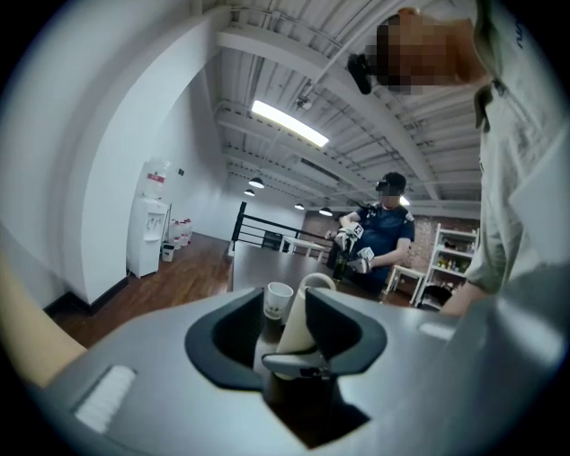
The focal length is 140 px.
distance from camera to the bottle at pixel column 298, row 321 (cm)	18
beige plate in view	no
